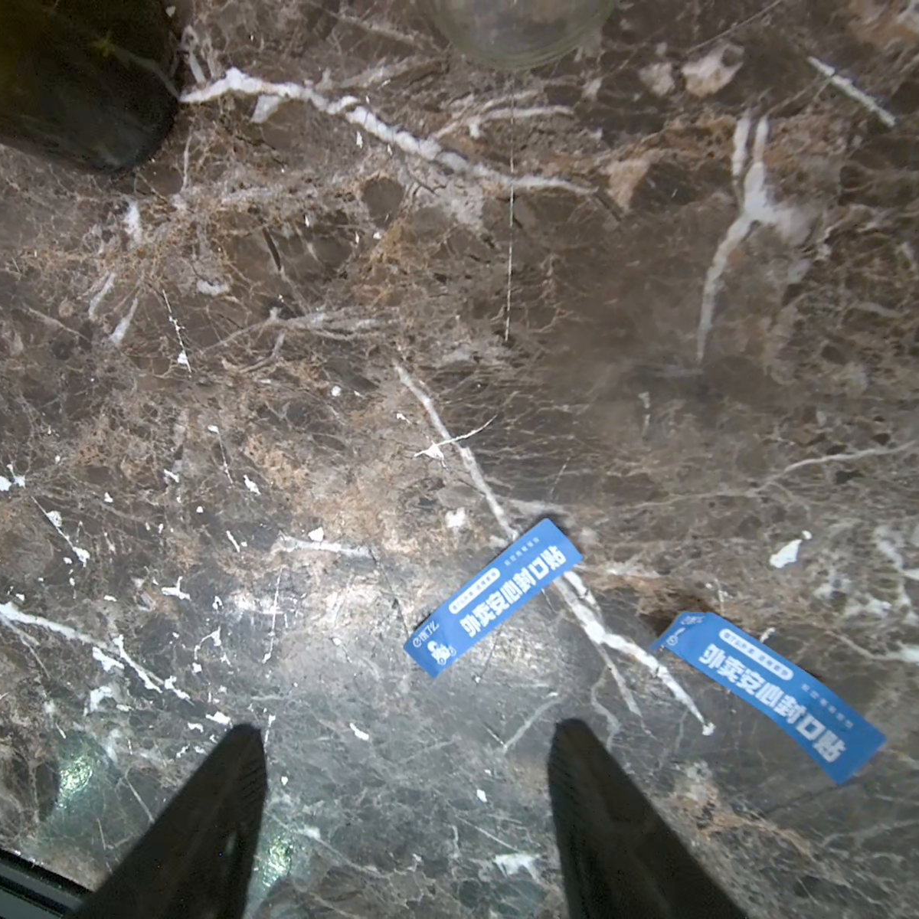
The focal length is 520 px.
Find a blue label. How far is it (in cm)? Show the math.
Pixel: (539, 557)
Endpoints: (413, 659), (565, 536)
Size in pixels = sqrt((565 - 413)^2 + (659 - 536)^2) = 196 px
Real size: about 7.8 cm
Distance = focal length * real size / size in pixels = 520 * 7.8 / 196 = 20.7 cm
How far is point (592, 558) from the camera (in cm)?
19.2
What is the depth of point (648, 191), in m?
0.17
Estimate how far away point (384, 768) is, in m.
0.23
